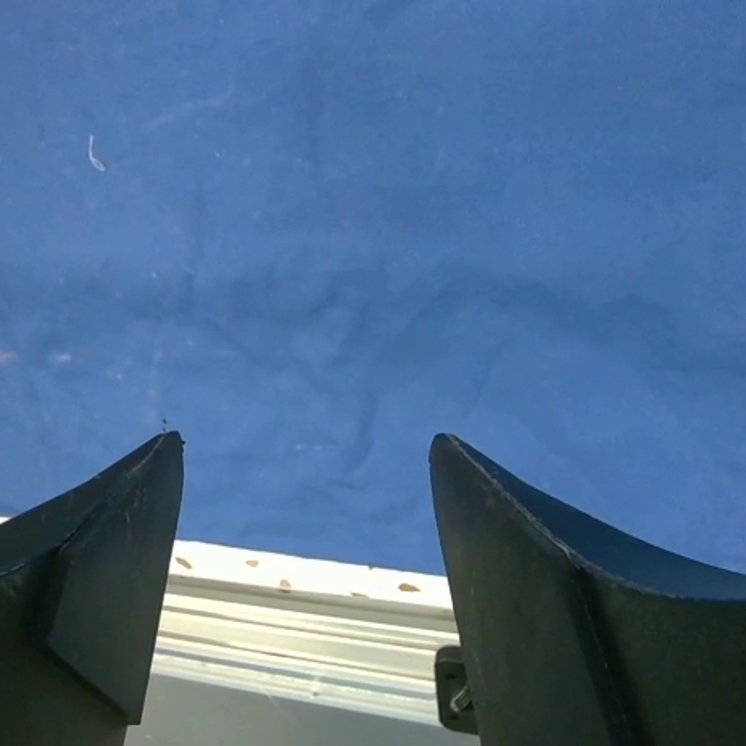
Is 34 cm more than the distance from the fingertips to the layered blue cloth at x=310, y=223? Yep
